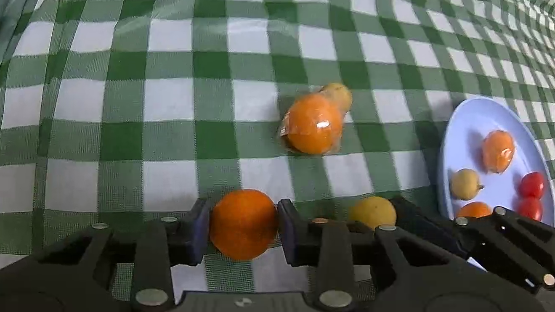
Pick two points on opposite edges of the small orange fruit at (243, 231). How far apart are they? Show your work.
Real span: about 3.5 cm
Endpoints: (243, 189), (243, 260)
Span in pixels = 260 - 189 = 71 px
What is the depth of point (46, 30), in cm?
20.6
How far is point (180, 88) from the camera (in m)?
0.21
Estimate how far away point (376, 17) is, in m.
0.29
